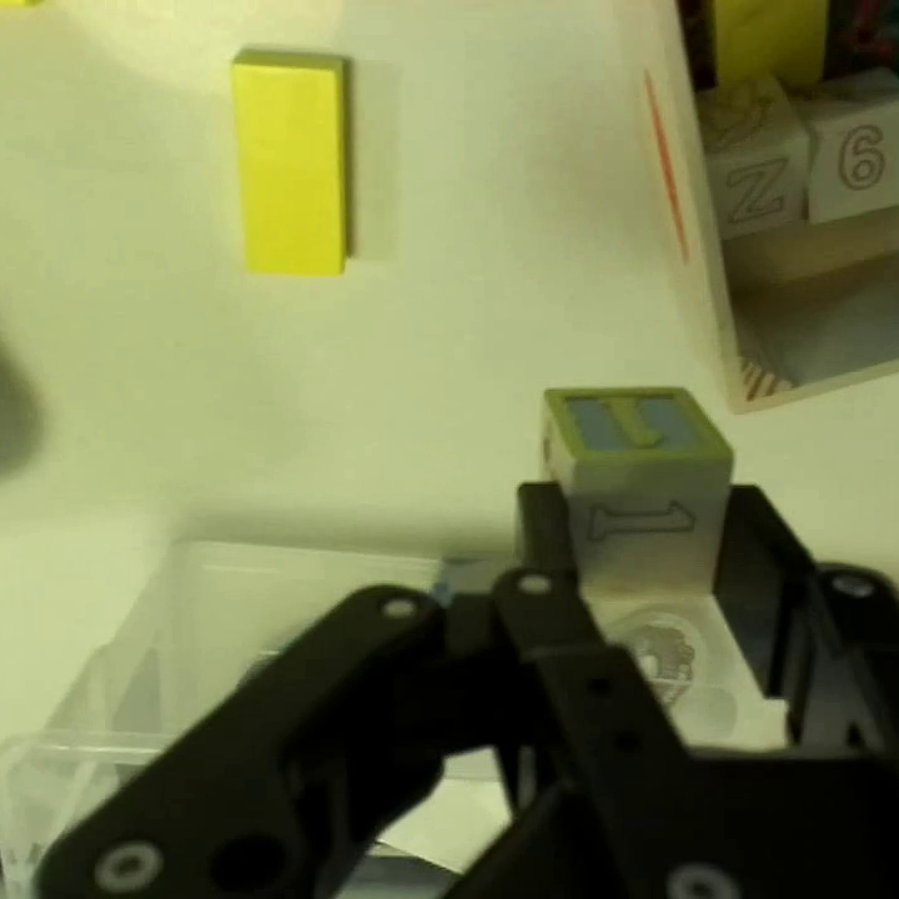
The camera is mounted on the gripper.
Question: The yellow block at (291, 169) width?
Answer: I'd say 3.1 centimeters.

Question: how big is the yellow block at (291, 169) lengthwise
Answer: About 6.1 centimeters.

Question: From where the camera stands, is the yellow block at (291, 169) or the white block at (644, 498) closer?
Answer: The white block sits closer.

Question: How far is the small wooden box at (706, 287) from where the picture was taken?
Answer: Somewhere near 23.5 centimeters.

